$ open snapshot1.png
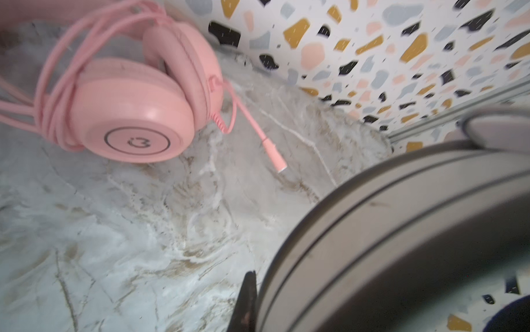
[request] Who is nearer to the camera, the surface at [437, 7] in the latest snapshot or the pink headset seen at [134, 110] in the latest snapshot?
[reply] pink headset seen at [134, 110] in the latest snapshot
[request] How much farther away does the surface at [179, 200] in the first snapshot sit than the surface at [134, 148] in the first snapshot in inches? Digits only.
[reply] 2.0
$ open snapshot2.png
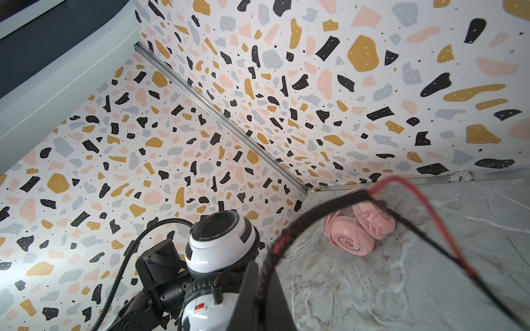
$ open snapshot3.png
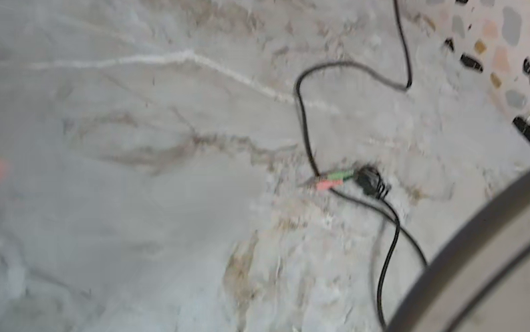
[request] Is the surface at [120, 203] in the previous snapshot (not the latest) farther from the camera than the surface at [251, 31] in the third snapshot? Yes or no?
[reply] yes
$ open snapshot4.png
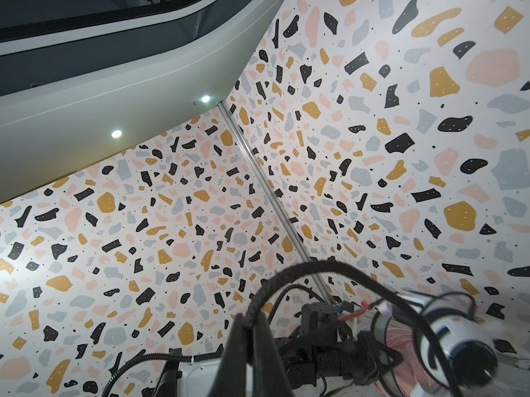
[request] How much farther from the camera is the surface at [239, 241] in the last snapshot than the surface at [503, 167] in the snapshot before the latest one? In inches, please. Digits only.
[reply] 11.8
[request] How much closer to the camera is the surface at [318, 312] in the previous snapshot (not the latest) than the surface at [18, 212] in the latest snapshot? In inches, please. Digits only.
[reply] 7.6
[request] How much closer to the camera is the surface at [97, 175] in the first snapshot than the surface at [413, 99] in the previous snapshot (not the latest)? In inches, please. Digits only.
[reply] 15.8
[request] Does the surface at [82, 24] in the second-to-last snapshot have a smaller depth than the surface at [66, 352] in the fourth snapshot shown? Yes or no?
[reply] yes
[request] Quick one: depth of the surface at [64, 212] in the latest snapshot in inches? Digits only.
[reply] 26.2
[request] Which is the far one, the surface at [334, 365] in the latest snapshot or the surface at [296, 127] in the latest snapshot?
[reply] surface at [296, 127] in the latest snapshot
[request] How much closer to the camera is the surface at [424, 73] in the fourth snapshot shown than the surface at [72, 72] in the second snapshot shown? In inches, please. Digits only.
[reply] 6.1
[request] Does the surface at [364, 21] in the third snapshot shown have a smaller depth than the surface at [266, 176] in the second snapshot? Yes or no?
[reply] yes
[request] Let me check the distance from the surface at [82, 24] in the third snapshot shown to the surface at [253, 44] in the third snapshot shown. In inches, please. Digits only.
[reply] 6.8
